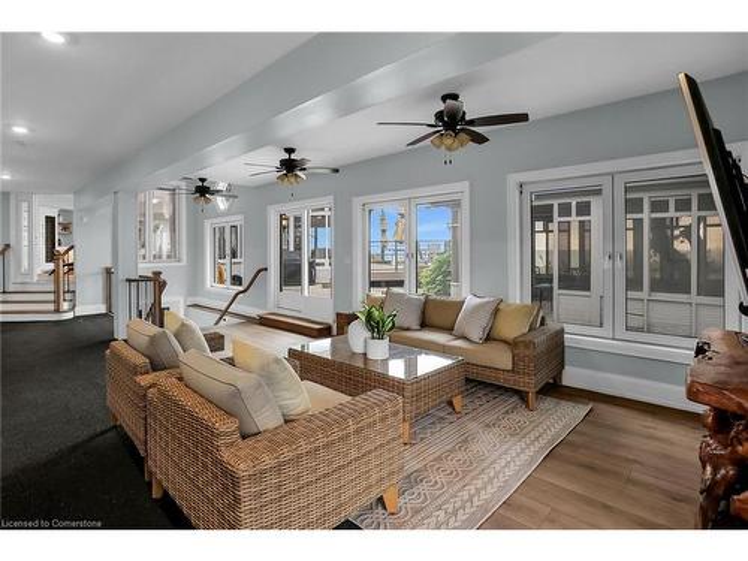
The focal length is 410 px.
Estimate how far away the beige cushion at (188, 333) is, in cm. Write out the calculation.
Edges: (168, 312), (210, 353)
Actual size ≈ 38.6 cm
Apparent size = sqrt((210 - 168)^2 + (353 - 312)^2) = 59 px
Depth = focal length * actual size / apparent size = 410 * 38.6 / 59 = 268.2 cm
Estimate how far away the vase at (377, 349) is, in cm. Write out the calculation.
Edges: (365, 349), (389, 349)
Actual size ≈ 19.2 cm
Apparent size = 389 - 365 = 24 px
Depth = focal length * actual size / apparent size = 410 * 19.2 / 24 = 328.0 cm
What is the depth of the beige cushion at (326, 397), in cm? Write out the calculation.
Edges: (302, 382), (349, 399)
Actual size ≈ 28.8 cm
Apparent size = sqrt((349 - 302)^2 + (399 - 382)^2) = 50 px
Depth = focal length * actual size / apparent size = 410 * 28.8 / 50 = 236.2 cm
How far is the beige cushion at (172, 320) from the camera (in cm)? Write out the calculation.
Edges: (164, 312), (181, 323)
Actual size ≈ 14.3 cm
Apparent size = sqrt((181 - 164)^2 + (323 - 312)^2) = 20 px
Depth = focal length * actual size / apparent size = 410 * 14.3 / 20 = 293.1 cm
